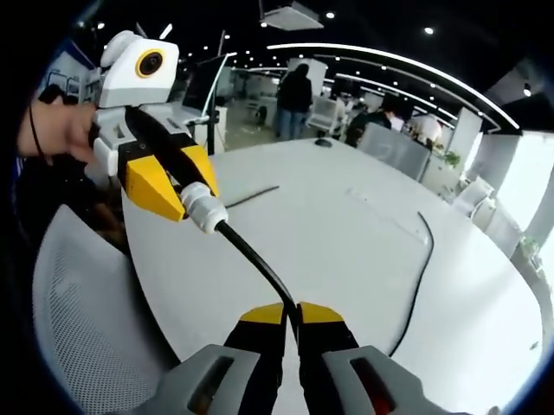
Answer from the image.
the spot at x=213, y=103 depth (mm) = 603
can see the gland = YES
